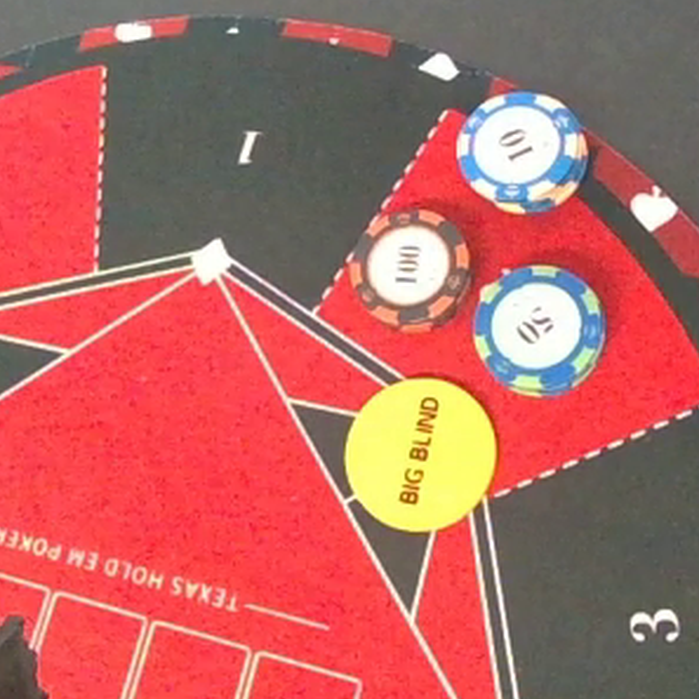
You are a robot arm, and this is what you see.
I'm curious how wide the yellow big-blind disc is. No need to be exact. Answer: Roughly 0.05 m.
